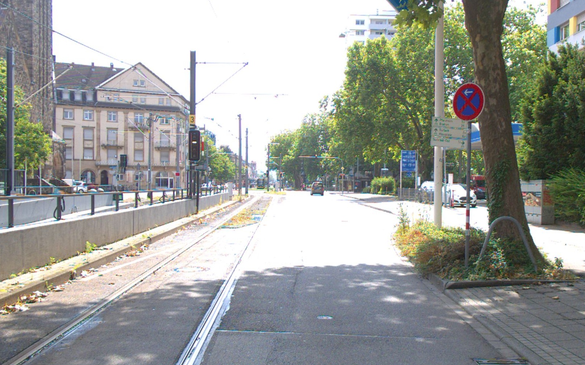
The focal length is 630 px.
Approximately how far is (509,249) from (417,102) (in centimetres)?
5946

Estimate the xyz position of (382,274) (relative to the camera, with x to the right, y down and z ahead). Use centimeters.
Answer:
(157, 154, 1083)

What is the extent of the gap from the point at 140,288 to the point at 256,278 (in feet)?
6.43

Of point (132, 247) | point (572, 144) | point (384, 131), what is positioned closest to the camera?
point (132, 247)

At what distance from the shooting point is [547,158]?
22.7m

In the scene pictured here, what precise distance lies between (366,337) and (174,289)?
3591mm

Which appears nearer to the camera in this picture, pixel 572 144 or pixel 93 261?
pixel 93 261

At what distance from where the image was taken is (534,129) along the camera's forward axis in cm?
2261

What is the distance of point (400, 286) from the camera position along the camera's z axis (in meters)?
9.63

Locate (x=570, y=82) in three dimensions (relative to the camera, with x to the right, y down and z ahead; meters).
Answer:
(9.14, -3.14, 20.21)

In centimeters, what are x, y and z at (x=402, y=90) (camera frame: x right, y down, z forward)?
(1202, -964, 6793)

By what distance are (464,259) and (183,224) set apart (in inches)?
498

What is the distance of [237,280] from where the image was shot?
32.5ft

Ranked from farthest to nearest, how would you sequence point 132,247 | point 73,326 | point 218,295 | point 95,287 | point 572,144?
point 572,144 → point 132,247 → point 95,287 → point 218,295 → point 73,326

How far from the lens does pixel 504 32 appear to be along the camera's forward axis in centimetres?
1226

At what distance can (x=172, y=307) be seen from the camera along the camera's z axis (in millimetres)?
7662

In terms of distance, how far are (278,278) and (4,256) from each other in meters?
4.05

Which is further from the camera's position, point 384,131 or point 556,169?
point 384,131

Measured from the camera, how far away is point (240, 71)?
28.5m

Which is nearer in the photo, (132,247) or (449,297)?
(449,297)

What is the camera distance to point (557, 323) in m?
6.79

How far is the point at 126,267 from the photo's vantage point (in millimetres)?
11335

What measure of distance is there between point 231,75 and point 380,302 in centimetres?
2116
